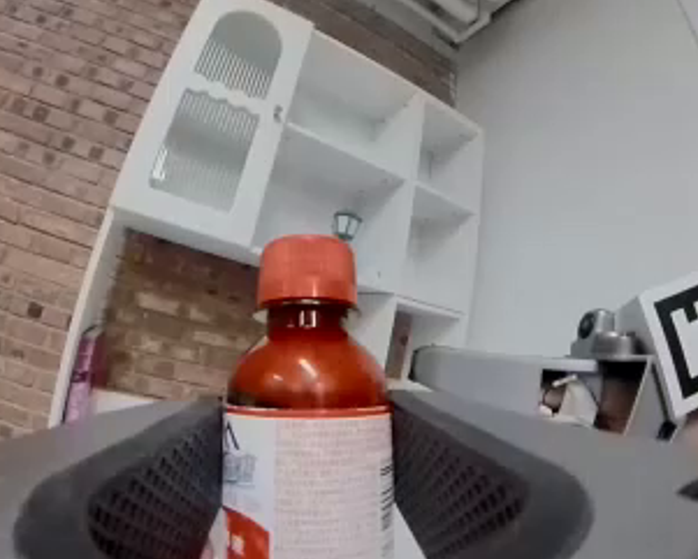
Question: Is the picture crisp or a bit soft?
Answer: The picture is a bit soft, with fine details such as the small label print too blurred to read.

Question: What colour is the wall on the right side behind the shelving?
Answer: The wall on the right is a plain pale grey.

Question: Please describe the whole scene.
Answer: A gripper with dark, textured jaws is around a reddish-brown bottle with a red cap and a printed label. Behind it is a white shelving unit with a glass-panelled door, standing against a brick wall. On the right there is a grey piece of furniture with an open compartment, and part of a white panel with a bold black design.

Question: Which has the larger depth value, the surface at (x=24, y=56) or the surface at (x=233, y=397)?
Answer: surface at (x=24, y=56)

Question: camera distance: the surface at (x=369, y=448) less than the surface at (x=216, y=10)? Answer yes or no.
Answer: yes

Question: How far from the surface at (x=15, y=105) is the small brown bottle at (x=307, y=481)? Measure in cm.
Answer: 121

